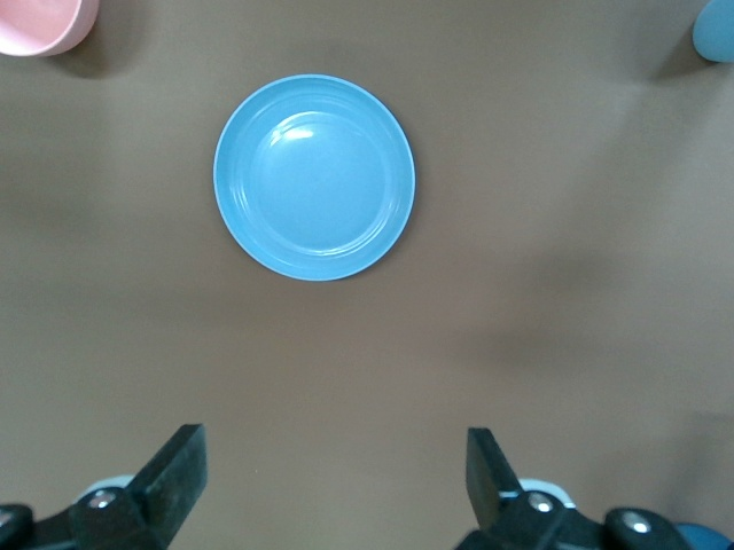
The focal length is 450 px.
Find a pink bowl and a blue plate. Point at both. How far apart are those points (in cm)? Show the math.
Pink bowl: at (37, 28), depth ≈ 42.7 cm
Blue plate: at (314, 171), depth ≈ 45.0 cm
Difference in the image plane ≈ 29.8 cm
Depth difference = 45.0 - 42.7 = 2.3 cm
Distance = √(difference in the image plane² + depth difference²) = √(29.8² + 2.3²) = 29.9 cm
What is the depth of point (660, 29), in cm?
40.3
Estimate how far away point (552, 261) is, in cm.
46.2
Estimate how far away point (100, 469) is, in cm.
56.9
